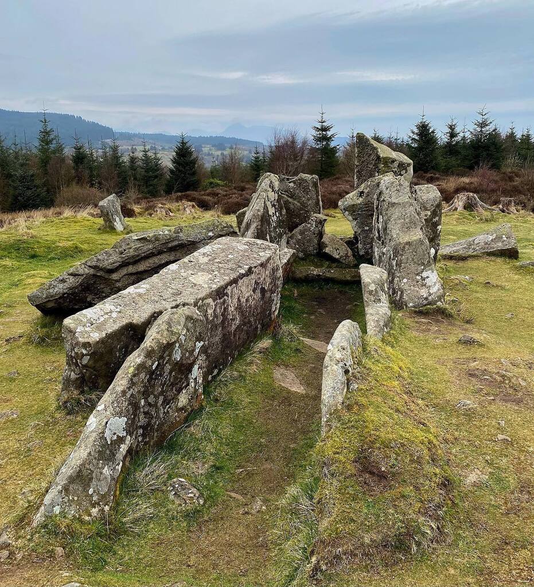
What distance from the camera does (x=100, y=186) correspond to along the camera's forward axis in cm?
4347

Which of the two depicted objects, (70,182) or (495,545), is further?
(70,182)

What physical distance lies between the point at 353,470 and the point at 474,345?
11.9ft

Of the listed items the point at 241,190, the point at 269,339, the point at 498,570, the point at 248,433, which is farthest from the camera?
the point at 241,190

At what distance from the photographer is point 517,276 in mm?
10875

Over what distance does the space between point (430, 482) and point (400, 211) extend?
697 centimetres

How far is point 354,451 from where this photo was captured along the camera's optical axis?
12.1 ft

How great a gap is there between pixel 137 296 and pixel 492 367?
4.60 m

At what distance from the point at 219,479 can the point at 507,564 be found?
103 inches

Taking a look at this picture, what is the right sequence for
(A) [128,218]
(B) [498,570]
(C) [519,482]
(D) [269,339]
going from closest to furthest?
1. (B) [498,570]
2. (C) [519,482]
3. (D) [269,339]
4. (A) [128,218]

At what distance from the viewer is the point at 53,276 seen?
12398mm

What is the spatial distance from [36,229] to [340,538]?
60.5ft

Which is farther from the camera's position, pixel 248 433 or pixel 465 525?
pixel 248 433

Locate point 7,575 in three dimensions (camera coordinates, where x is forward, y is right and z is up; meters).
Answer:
(3.25, -1.85, -2.01)

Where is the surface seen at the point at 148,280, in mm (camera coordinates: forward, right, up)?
(6488, -1686, 192)

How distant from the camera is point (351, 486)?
11.3 feet

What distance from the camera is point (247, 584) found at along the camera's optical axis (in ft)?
10.9

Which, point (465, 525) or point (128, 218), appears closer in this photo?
point (465, 525)

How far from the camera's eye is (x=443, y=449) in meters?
4.06

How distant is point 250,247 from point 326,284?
3739 millimetres

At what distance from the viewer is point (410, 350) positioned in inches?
244

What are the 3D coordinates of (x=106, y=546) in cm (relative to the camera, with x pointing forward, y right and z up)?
(362, -128, -201)

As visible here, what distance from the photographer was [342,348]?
15.7 feet
